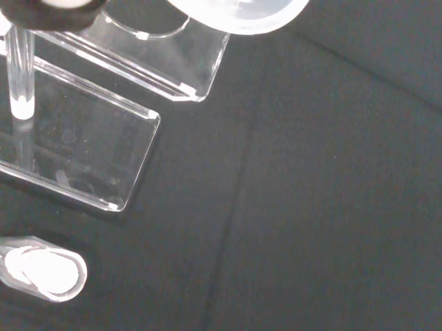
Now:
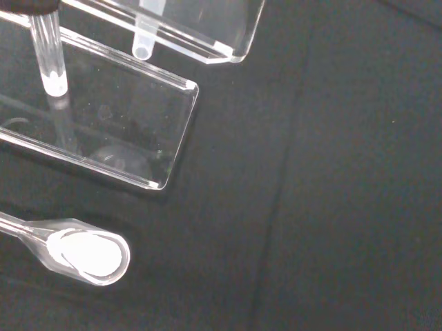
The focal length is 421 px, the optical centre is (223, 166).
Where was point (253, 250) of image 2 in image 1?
[204, 270]
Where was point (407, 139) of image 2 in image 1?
[346, 172]
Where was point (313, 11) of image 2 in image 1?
[266, 54]
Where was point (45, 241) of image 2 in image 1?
[4, 257]
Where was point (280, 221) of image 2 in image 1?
[231, 244]
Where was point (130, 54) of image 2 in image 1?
[97, 83]
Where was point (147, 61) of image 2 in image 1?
[113, 91]
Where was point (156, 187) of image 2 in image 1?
[115, 208]
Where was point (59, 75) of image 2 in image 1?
[28, 100]
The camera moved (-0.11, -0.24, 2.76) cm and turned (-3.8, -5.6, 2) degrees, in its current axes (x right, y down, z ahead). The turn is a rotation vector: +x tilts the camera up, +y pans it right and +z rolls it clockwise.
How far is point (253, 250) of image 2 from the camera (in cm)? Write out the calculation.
In image 1: (204, 270)
Lens distortion: small
With the camera's turn undone = (204, 270) rotated by (3.8, 5.6, -2) degrees = (248, 241)
Parallax in y = 241 - 250 = -9 px, too small to triangulate
Estimated depth ≈ 33.4 cm
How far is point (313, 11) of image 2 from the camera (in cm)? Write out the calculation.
In image 1: (266, 54)
Lens distortion: small
With the camera's turn undone = (266, 54) rotated by (3.8, 5.6, -2) degrees = (305, 19)
Parallax in x = 305 - 313 = -8 px, too small to triangulate
Estimated depth ≈ 41.4 cm
